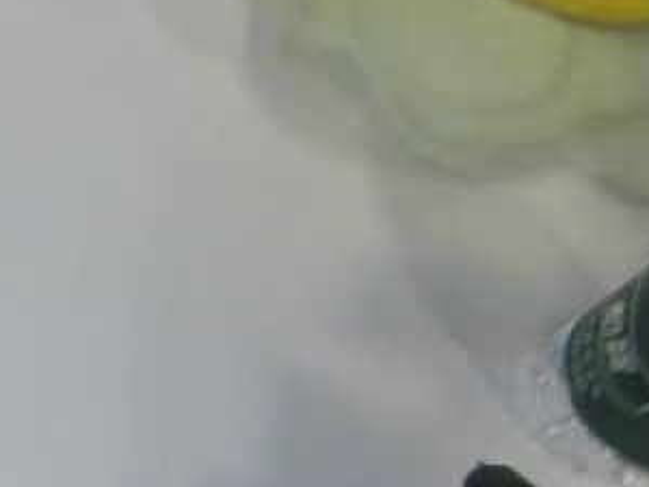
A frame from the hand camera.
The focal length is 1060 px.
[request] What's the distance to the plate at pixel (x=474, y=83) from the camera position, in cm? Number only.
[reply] 41.8
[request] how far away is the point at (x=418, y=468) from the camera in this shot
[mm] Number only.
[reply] 343
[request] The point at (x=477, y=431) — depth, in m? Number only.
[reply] 0.355
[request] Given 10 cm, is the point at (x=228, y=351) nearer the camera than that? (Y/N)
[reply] N
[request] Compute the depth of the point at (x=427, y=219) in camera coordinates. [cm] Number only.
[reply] 38.7
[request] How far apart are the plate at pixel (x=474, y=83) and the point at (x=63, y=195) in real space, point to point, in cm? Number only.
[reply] 16.5
